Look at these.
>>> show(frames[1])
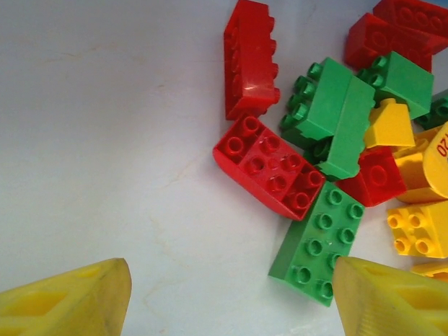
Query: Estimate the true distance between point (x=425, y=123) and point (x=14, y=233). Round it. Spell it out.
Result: Twenty-eight centimetres.
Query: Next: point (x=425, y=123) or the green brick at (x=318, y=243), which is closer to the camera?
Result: The green brick at (x=318, y=243).
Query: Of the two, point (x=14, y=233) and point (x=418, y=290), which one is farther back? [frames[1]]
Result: Point (x=14, y=233).
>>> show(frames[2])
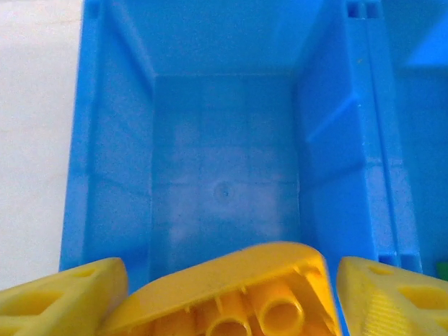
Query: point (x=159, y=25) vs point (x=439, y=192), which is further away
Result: Point (x=439, y=192).
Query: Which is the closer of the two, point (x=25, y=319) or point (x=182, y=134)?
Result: Point (x=25, y=319).
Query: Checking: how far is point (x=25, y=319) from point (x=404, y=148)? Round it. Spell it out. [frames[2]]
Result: Twenty-eight centimetres.
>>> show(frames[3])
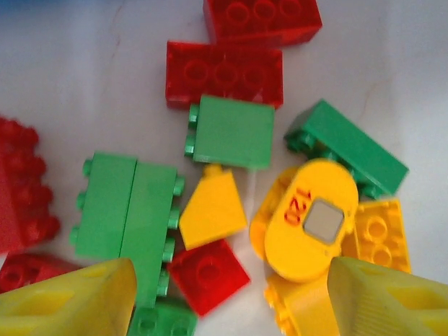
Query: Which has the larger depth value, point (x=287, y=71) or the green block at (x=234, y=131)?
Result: Point (x=287, y=71).
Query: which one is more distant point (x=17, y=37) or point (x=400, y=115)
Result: Point (x=400, y=115).
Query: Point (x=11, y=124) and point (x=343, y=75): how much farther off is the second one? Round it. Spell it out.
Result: Six centimetres.
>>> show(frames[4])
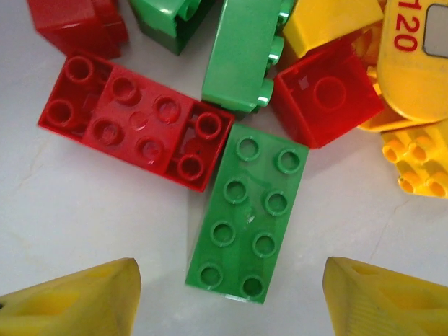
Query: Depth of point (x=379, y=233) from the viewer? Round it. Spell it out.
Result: Thirteen centimetres.
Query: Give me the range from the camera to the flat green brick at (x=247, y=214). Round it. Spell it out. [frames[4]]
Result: Ten centimetres.
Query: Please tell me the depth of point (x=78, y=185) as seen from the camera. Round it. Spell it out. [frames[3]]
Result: Sixteen centimetres.
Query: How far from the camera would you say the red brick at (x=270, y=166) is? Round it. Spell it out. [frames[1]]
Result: Sixteen centimetres.
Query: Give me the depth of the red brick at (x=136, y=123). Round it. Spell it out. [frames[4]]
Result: Ten centimetres.
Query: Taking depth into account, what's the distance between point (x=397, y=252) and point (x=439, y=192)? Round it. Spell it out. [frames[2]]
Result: Sixteen centimetres.
